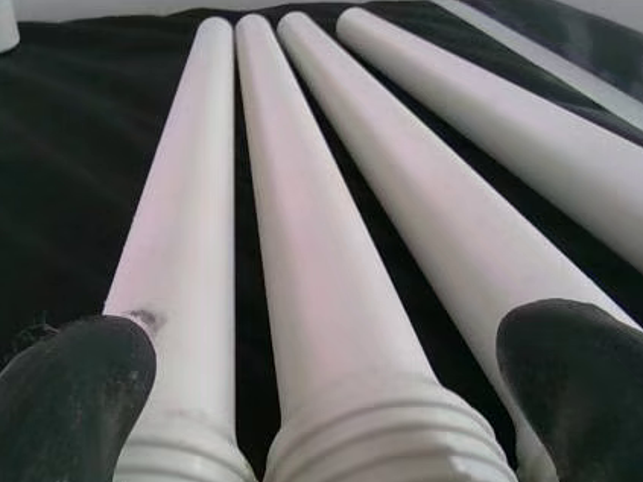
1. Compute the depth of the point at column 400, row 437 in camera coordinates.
The point at column 400, row 437 sits about 104 mm away.
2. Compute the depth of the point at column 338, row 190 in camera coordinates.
The point at column 338, row 190 sits about 206 mm away.
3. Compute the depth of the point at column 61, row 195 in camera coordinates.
The point at column 61, row 195 sits about 263 mm away.
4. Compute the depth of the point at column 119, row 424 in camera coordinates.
The point at column 119, row 424 sits about 79 mm away.
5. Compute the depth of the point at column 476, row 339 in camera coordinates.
The point at column 476, row 339 sits about 167 mm away.
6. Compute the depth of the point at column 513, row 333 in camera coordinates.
The point at column 513, row 333 sits about 96 mm away.
